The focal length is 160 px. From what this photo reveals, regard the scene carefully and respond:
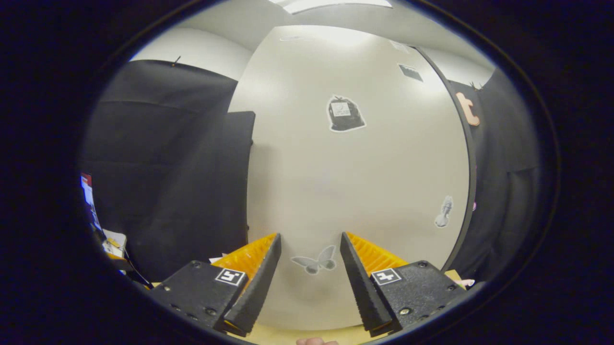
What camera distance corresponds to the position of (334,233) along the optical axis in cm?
16.3

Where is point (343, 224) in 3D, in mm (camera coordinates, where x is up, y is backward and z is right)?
(-64, -164, 40)

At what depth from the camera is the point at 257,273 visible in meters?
0.076

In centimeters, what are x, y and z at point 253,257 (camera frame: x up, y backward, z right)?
(-7.2, -9.8, -4.3)

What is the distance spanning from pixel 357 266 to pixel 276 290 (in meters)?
0.148

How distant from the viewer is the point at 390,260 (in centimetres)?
8.1

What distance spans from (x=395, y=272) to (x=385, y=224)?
108 millimetres

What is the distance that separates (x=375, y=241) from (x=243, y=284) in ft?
0.515

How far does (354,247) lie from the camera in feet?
0.384

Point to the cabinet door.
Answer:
(354, 181)

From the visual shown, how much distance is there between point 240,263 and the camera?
0.276 ft

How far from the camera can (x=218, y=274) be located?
0.192 feet

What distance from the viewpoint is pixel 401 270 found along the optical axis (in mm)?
61

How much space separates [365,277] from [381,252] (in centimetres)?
3.6

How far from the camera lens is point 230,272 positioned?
0.064 meters
